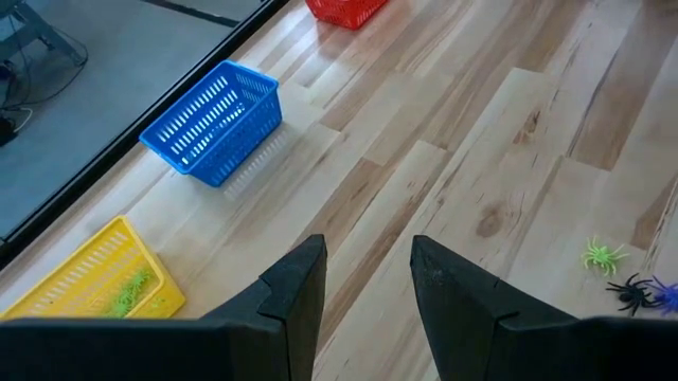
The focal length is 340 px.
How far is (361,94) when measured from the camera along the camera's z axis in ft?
1.455

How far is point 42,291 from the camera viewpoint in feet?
1.103

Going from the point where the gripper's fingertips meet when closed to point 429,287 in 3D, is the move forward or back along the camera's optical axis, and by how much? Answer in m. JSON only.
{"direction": "back", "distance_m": 0.021}

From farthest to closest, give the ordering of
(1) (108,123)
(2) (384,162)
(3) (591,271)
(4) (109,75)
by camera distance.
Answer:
(4) (109,75)
(1) (108,123)
(2) (384,162)
(3) (591,271)

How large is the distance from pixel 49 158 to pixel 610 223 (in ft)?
8.817

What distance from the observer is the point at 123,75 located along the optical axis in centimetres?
236.4

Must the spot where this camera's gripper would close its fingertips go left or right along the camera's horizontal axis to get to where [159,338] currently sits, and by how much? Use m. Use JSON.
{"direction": "left", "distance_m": 0.029}

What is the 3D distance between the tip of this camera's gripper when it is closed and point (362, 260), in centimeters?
22.1

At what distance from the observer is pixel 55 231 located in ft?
1.473

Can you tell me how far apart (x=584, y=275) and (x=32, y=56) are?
396.5 cm

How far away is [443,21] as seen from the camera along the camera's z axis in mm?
480

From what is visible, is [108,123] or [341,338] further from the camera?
[108,123]

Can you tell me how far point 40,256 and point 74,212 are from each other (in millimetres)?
65

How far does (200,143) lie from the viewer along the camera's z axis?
18.38 inches

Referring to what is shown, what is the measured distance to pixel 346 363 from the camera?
282 millimetres

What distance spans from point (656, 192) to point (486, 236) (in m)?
0.147

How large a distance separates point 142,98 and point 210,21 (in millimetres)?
783

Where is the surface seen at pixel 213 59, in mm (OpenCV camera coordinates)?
(-204, -213, 545)

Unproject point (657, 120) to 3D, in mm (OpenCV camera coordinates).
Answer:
(304, -70, 327)

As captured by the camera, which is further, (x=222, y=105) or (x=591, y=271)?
(x=222, y=105)

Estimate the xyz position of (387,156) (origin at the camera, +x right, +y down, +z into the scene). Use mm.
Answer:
(51, -41, 383)

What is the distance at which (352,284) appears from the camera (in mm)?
317

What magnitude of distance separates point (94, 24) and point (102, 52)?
0.542 metres

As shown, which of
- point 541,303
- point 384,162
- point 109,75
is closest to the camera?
point 541,303

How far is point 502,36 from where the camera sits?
1.430ft

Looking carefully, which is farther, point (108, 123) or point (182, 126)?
point (108, 123)

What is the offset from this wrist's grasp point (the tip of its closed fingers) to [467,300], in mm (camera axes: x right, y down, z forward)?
(15, 2, -41)
